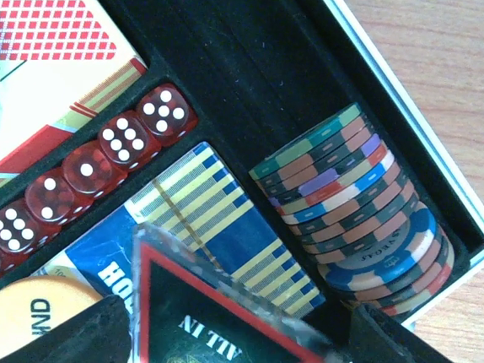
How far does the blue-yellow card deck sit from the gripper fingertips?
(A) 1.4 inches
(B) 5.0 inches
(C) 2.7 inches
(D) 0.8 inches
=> A
